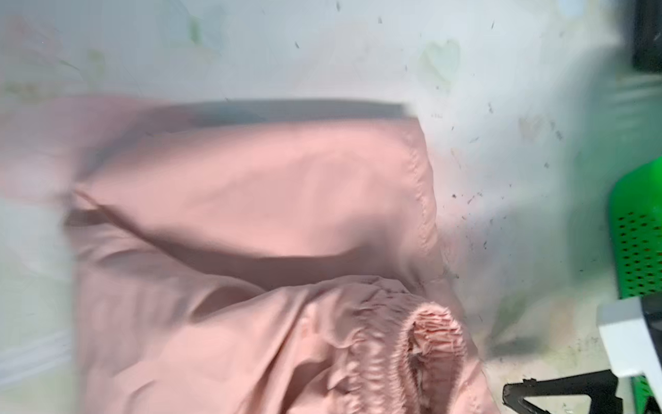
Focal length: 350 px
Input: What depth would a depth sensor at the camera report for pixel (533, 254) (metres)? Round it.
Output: 0.31 m
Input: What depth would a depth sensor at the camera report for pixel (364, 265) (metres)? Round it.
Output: 0.27 m
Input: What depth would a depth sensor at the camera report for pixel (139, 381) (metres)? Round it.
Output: 0.19 m
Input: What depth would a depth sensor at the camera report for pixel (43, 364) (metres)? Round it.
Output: 0.23 m
